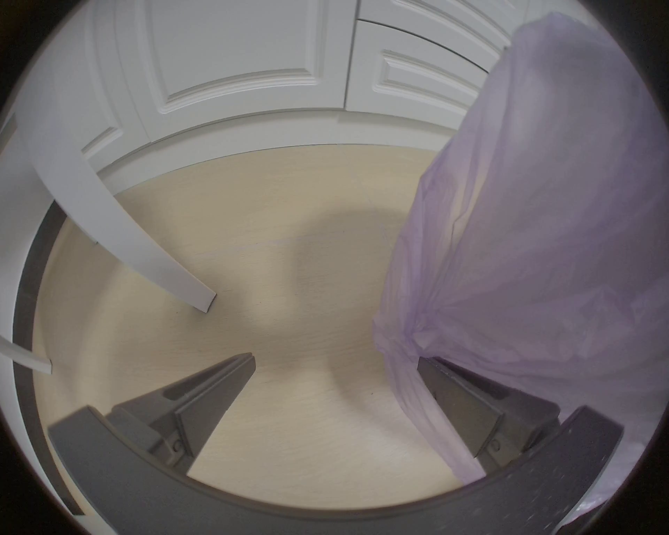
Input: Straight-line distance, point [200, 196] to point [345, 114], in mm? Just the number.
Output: 328
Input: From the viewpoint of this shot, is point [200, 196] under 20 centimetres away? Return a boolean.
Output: false
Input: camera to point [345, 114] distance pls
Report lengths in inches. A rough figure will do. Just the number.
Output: 12
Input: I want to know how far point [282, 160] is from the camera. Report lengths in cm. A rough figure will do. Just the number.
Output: 32
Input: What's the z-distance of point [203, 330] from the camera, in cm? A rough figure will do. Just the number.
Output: 17
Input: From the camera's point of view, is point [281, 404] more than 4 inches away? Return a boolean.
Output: true
